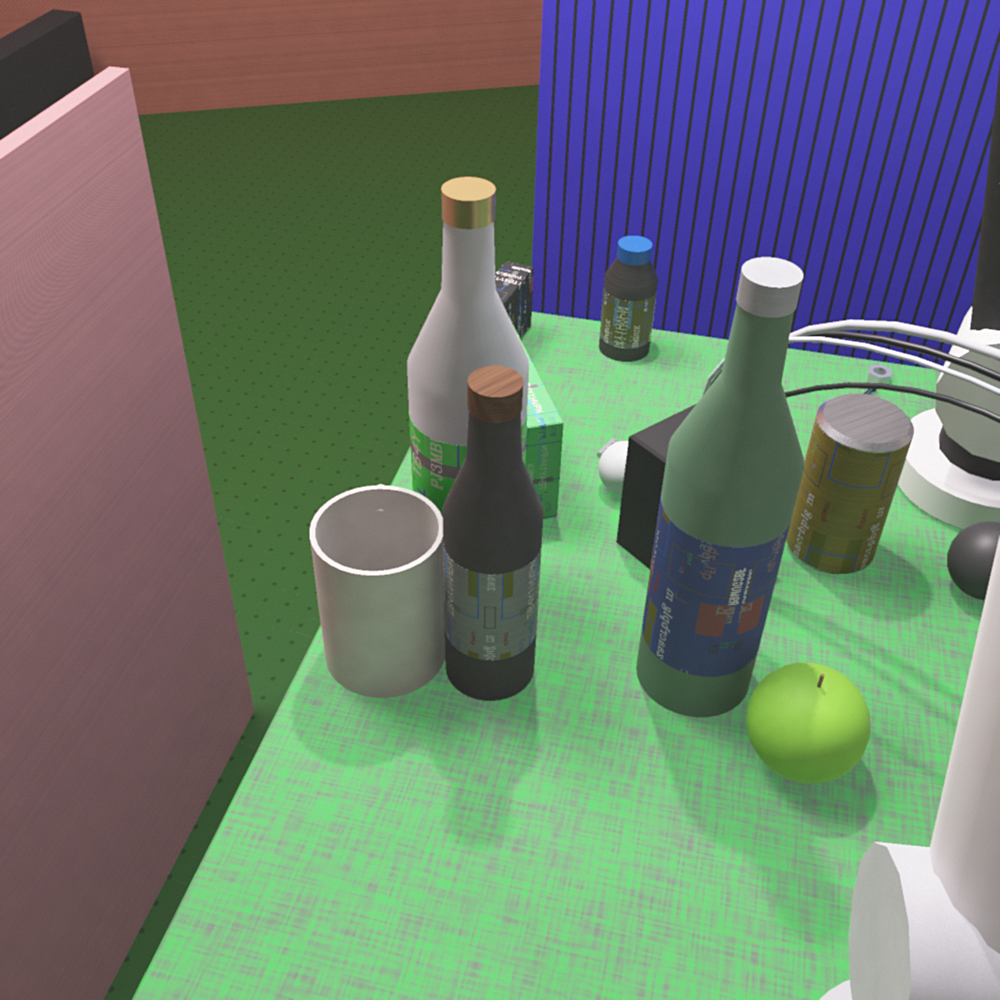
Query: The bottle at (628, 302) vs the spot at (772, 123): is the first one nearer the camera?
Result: Yes
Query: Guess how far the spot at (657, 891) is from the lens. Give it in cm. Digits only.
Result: 62.4
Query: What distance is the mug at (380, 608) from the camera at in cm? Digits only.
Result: 67.1
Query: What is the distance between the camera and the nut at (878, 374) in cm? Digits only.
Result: 100.6
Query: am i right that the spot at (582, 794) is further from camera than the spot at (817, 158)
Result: No
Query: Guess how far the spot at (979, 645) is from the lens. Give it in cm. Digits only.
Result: 40.1
